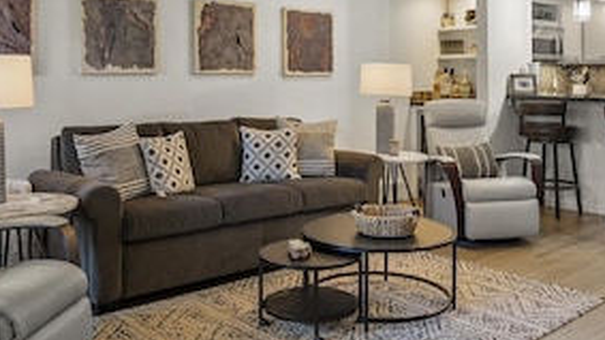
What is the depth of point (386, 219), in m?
3.42
